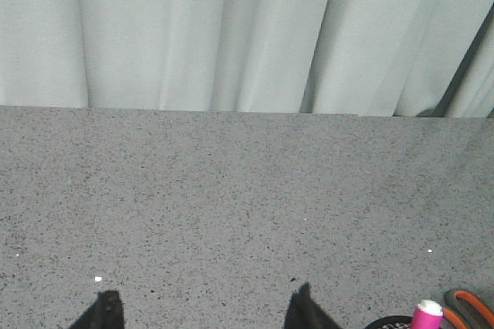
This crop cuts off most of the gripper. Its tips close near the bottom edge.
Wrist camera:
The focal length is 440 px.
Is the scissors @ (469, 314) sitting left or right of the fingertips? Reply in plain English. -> Relative to the gripper, the scissors @ (469, 314) is on the right.
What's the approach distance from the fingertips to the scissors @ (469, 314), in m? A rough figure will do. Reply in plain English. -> Along the tool axis, the scissors @ (469, 314) sits beyond the tool tip by 0.25 meters.
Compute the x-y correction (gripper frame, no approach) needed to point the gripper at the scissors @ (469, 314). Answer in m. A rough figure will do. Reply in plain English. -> The alignment correction needed for the scissors @ (469, 314) in the end effector's frame is 0.25 meters right and 0.18 meters down.
